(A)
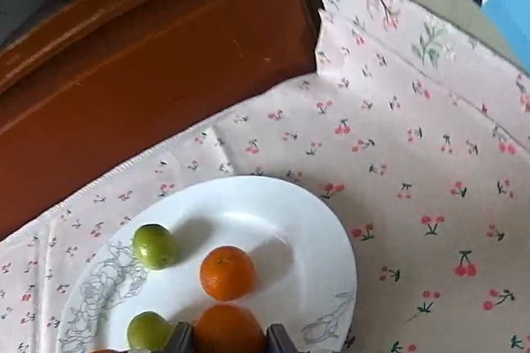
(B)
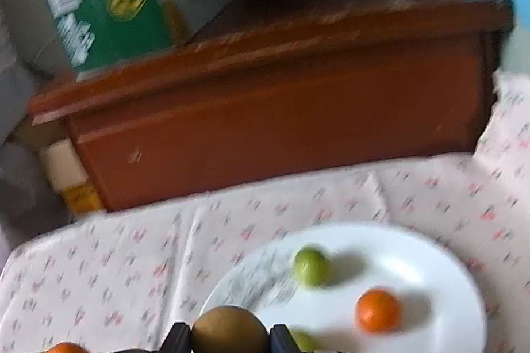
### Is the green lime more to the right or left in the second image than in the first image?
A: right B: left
A: right

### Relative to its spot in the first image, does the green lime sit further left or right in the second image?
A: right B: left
A: right

